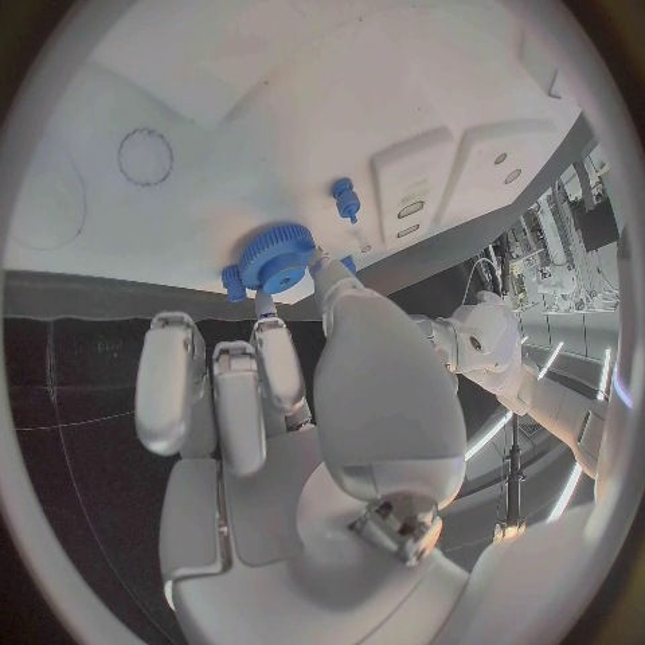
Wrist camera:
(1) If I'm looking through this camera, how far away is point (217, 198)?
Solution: 7.5 cm
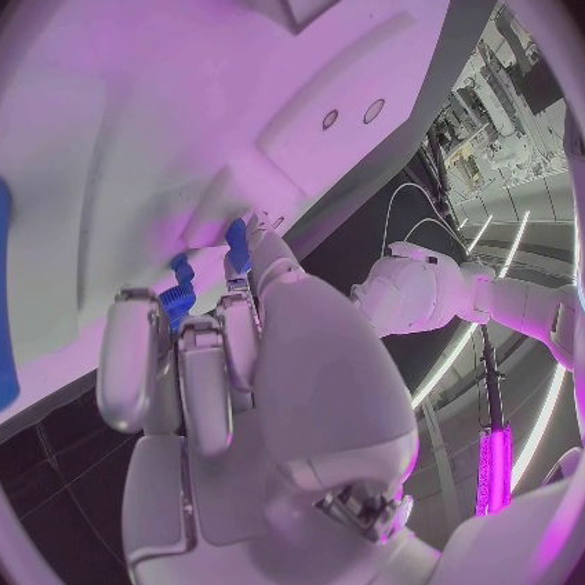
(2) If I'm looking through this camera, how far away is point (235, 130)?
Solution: 7.0 cm
